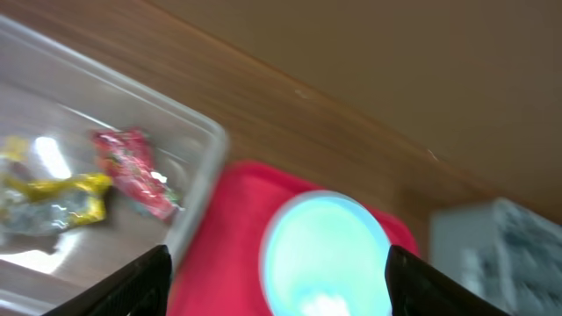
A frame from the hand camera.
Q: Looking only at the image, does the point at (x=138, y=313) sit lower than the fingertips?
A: yes
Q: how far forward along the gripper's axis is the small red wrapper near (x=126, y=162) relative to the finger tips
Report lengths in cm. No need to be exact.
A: 20
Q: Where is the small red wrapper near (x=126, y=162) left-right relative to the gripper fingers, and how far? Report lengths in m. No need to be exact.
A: left: 0.16
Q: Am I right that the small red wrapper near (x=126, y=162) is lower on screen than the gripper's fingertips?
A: no
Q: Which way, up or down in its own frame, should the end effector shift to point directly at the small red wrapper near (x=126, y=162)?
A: down
